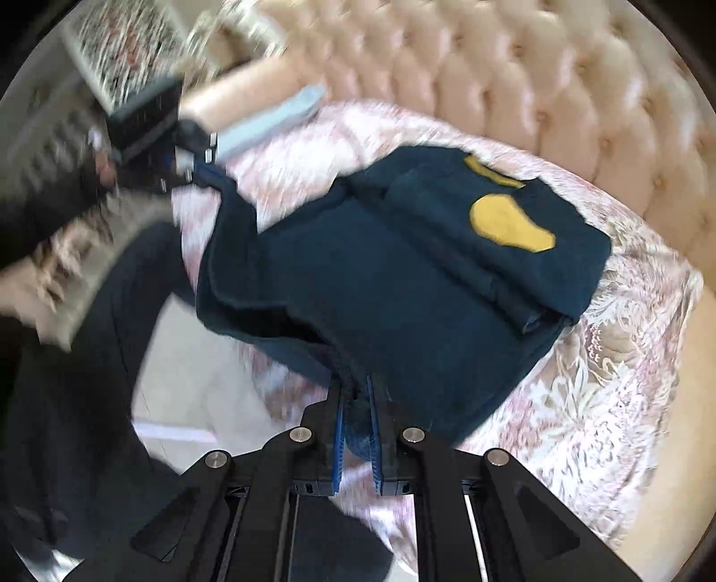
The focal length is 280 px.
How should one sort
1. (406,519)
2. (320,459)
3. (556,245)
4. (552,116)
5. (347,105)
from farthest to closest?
(347,105), (552,116), (556,245), (406,519), (320,459)

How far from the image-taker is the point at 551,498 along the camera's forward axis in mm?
44

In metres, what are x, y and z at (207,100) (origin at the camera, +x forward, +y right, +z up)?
(0.594, -0.459, 0.648)

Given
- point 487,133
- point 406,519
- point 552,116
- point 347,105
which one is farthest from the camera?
point 347,105

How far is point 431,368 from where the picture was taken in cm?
21.3

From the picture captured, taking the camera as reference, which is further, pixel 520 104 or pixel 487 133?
pixel 487 133

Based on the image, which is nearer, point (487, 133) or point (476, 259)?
point (476, 259)

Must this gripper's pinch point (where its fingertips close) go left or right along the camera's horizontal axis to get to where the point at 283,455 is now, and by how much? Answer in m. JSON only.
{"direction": "left", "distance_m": 0.021}

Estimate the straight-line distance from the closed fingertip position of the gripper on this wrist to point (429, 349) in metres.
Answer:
0.112

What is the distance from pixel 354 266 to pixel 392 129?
402mm

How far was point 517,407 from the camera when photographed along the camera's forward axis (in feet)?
0.623

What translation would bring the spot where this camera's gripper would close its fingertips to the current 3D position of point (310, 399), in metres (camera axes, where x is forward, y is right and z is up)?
(0.114, -0.041, -0.048)

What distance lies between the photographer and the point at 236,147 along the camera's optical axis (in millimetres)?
526

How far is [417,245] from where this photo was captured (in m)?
0.287

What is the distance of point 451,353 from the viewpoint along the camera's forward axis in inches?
8.49

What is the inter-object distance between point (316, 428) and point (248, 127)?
729 millimetres

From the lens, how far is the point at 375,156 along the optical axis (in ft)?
1.477

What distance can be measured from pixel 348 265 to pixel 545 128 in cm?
49.7

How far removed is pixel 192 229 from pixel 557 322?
58.8cm

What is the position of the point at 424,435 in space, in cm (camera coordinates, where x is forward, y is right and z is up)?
(7.6, 2.1, -3.9)

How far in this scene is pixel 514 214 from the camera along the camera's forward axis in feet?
0.854

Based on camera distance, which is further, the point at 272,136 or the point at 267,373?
the point at 272,136

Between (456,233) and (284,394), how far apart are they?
9.24 inches

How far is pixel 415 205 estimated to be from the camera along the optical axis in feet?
0.967

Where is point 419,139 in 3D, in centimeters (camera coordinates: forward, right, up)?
(48.2, 13.5, 34.3)

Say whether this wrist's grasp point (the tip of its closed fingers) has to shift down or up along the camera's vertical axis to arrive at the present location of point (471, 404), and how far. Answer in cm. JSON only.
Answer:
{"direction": "down", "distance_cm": 3.8}

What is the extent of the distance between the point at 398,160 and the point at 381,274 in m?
0.198
